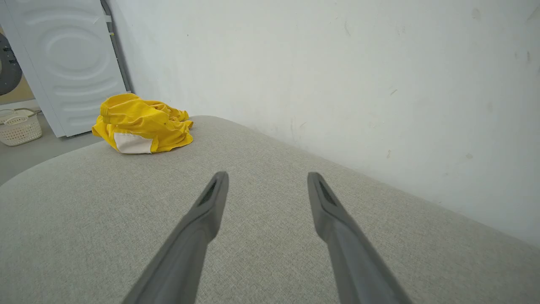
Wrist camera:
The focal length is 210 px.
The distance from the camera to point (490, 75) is 290 mm.
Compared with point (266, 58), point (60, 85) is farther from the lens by 604 mm.
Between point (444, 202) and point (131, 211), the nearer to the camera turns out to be point (131, 211).
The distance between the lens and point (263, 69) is 598 mm.
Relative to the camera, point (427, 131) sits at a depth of 375 mm.
